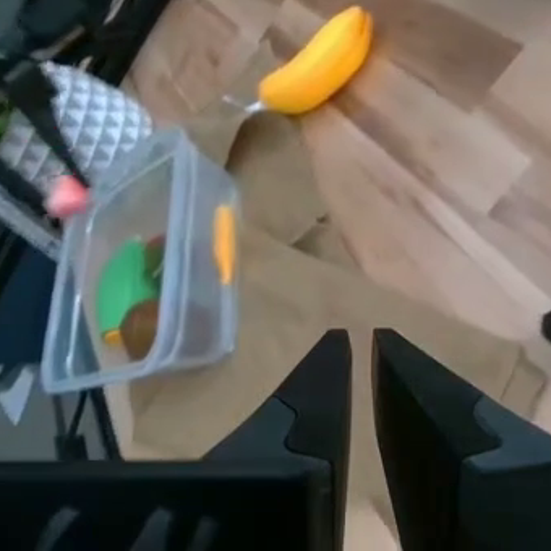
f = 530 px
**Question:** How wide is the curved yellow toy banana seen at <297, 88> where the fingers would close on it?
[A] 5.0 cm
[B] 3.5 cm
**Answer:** B

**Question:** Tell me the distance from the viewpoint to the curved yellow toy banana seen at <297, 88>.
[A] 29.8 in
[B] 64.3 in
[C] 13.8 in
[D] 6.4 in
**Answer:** C

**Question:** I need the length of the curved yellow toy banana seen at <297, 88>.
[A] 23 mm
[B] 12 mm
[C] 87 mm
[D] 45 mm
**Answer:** C

